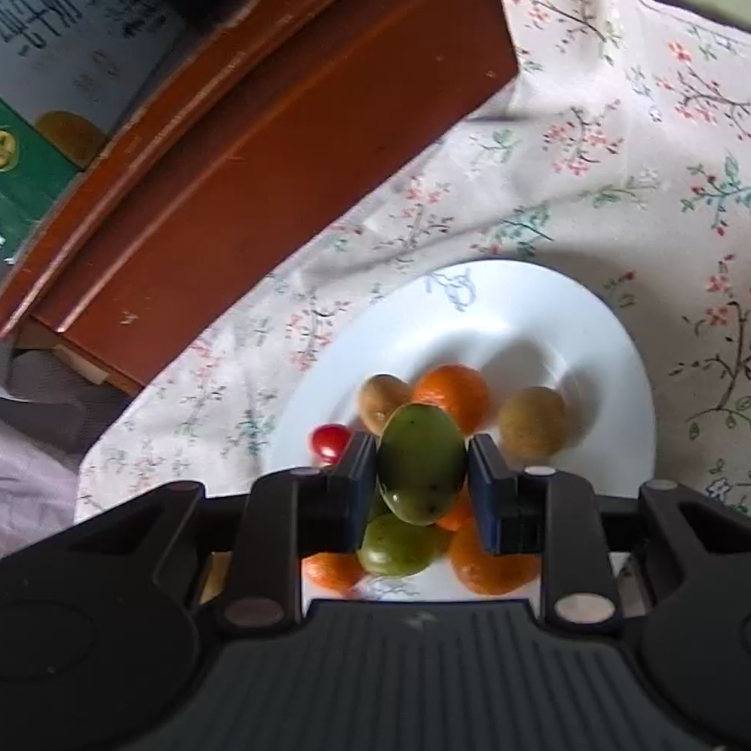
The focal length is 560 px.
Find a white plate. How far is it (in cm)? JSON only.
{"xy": [528, 326], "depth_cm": 24.9}
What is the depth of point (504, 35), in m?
0.318
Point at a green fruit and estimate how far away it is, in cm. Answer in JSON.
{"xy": [419, 459], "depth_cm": 13.7}
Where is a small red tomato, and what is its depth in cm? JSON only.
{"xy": [323, 439], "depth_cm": 27.0}
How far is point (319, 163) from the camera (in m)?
0.351
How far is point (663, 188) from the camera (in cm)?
24.5
